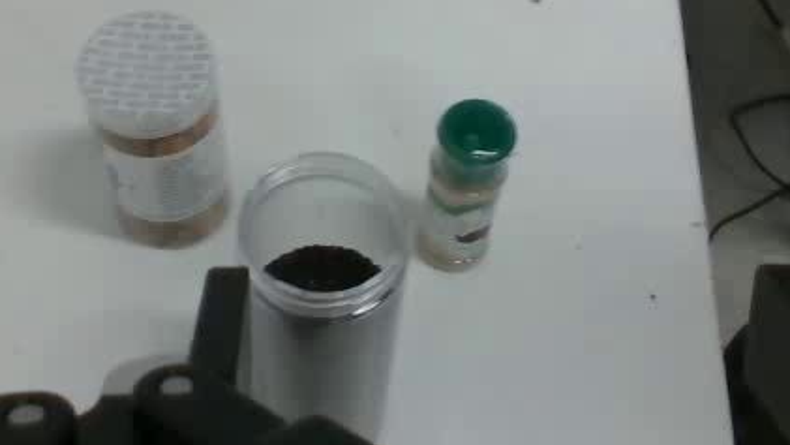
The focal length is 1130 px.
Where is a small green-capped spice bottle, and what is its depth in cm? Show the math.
Pixel: (477, 132)
Endpoints: (431, 176), (498, 193)
Span in pixels = sqrt((498 - 431)^2 + (193 - 176)^2) = 69 px
Real span ≈ 3.3 cm
Distance from the camera = focal length * real span / span in pixels = 1130 * 3.3 / 69 = 54.0 cm
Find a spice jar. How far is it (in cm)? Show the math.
Pixel: (145, 70)
Endpoints: (102, 136), (221, 121)
Span in pixels = sqrt((221 - 102)^2 + (136 - 121)^2) = 120 px
Real span ≈ 5.7 cm
Distance from the camera = focal length * real span / span in pixels = 1130 * 5.7 / 120 = 53.7 cm
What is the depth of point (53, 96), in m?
0.66
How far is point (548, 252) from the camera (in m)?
0.60
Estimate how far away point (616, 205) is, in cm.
61.9
